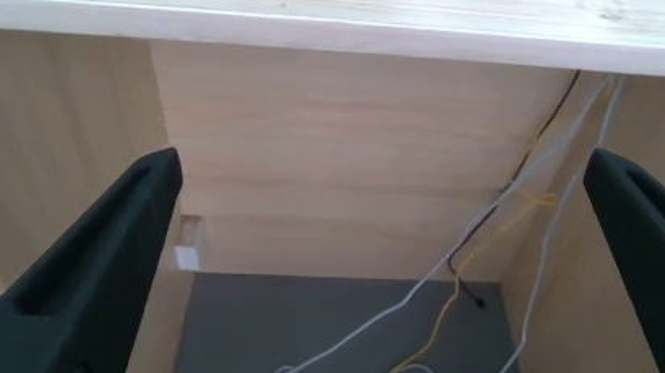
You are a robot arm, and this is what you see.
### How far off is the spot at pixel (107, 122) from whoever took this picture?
About 69.5 cm

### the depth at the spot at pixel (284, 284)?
About 125.5 cm

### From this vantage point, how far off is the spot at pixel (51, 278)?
About 9.1 cm

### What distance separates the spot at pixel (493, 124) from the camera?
About 94.7 cm

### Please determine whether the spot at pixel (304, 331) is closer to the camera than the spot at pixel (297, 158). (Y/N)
N

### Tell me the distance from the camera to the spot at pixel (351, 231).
About 115.8 cm

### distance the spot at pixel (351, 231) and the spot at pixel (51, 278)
About 107.4 cm

